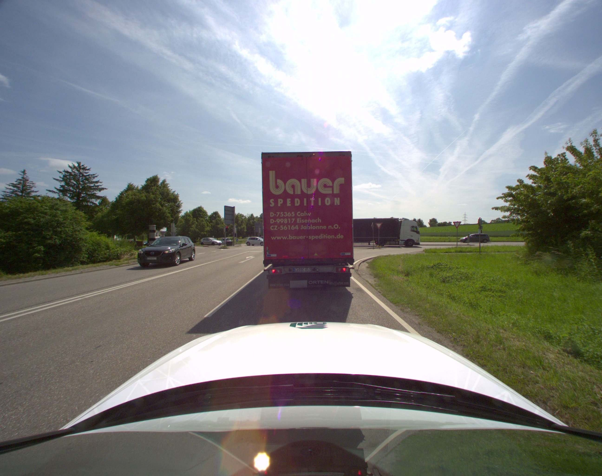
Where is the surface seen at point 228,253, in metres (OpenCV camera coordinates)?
(-7.13, 1.57, 20.93)

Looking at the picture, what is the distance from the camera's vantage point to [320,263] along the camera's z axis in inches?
340

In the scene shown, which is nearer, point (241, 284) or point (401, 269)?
point (241, 284)

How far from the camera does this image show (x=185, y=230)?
7599 centimetres

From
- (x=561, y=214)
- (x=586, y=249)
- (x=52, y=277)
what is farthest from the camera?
(x=561, y=214)

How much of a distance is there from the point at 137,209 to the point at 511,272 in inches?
1367

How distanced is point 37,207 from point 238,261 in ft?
40.5

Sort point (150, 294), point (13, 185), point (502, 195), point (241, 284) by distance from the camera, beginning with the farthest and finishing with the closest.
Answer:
point (13, 185), point (502, 195), point (241, 284), point (150, 294)

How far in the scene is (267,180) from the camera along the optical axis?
642 cm

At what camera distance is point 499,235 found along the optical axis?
4995 centimetres

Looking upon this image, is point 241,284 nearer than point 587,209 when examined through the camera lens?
Yes

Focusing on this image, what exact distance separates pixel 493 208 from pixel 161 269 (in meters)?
17.8

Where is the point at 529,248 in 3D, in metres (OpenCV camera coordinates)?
(10.99, 0.56, 11.05)

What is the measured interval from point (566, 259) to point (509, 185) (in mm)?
4449

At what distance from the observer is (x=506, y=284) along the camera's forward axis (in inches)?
289

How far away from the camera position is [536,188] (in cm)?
1081

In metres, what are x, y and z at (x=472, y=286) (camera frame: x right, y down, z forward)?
(5.56, 1.65, 7.50)

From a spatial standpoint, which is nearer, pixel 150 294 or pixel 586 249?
pixel 150 294

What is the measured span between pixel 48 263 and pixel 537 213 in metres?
26.5

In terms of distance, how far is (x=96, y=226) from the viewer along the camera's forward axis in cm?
3680

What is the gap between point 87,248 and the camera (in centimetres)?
1499

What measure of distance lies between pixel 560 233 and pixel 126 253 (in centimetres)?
2717

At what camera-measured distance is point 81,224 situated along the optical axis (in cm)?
1622
